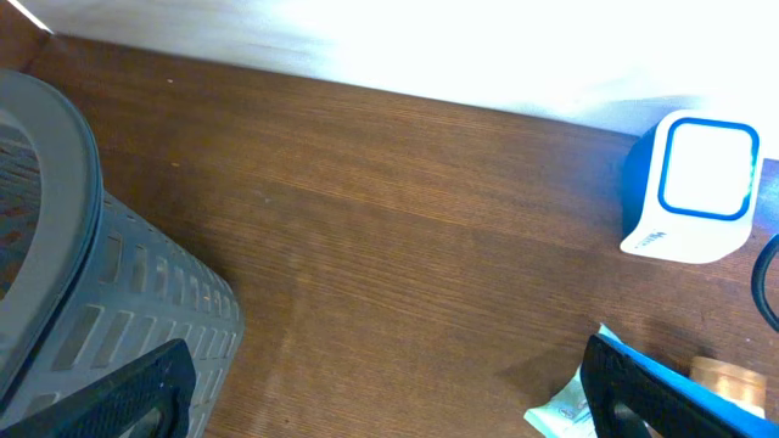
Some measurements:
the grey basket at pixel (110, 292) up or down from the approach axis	Down.
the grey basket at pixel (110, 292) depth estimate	18.6cm.
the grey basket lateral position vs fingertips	13.3cm to the left.
